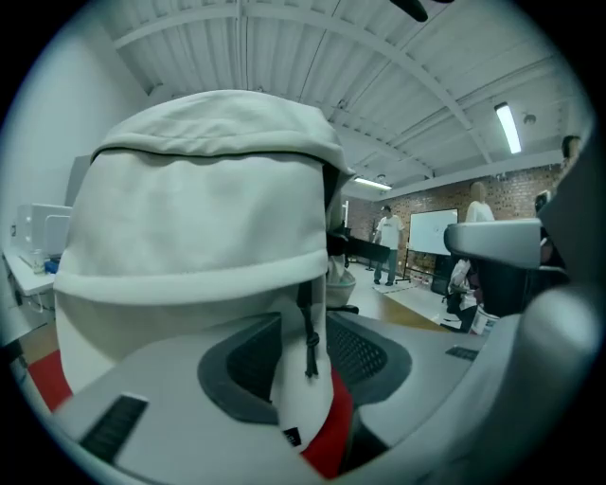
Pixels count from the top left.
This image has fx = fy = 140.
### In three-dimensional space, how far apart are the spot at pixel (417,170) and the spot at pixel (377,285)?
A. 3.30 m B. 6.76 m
A

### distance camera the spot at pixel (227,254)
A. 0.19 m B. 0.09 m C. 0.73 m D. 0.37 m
B

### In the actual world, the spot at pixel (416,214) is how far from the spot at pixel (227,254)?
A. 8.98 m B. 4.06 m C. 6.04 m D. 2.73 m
B

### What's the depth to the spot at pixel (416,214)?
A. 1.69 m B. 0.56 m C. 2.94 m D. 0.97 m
C

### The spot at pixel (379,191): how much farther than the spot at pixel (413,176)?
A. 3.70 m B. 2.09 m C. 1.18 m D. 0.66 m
C

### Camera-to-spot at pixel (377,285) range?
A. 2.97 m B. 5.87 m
A

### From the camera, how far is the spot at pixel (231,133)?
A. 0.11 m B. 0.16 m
A

